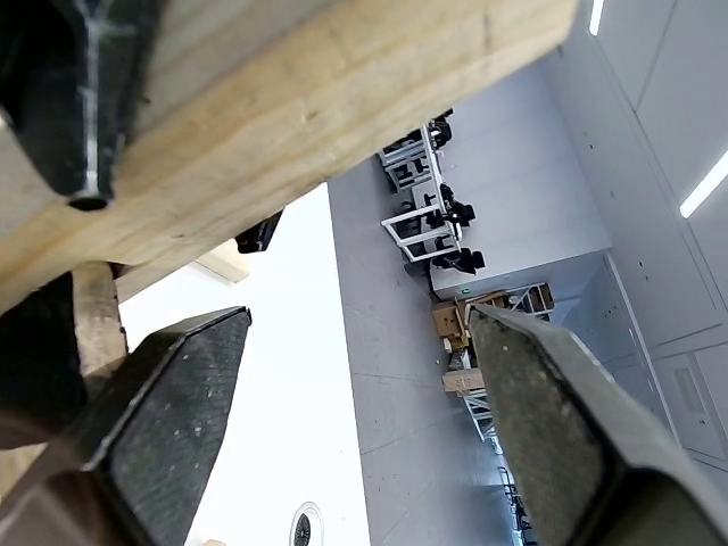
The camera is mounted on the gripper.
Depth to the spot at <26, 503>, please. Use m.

0.040 m

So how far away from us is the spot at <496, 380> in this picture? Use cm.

8.1 cm

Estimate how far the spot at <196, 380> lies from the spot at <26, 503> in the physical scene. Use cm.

3.3 cm

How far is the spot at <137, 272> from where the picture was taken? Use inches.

3.1 in

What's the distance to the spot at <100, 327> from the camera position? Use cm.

7.3 cm

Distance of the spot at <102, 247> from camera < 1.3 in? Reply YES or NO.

NO

